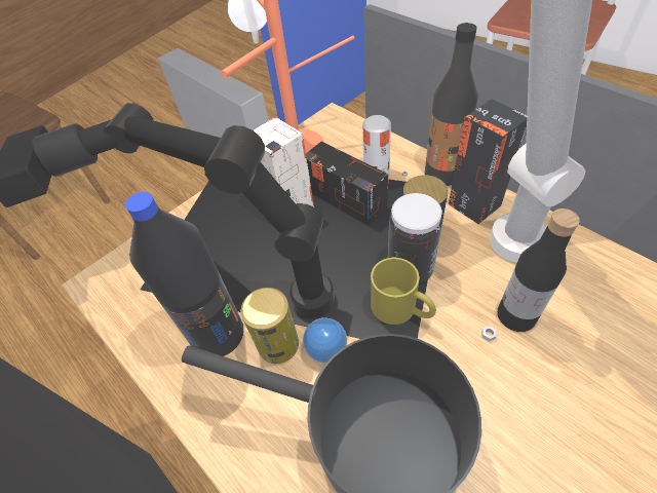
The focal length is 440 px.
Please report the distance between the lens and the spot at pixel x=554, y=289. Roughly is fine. 60 cm
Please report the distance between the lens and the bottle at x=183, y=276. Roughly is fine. 53 cm
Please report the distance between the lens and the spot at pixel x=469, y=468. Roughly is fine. 47 cm
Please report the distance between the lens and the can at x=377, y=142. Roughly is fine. 83 cm
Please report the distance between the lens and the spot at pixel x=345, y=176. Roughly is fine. 80 cm
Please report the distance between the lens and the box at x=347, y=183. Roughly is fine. 80 cm
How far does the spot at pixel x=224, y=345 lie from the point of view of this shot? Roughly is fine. 68 cm
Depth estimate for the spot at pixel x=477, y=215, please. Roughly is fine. 81 cm
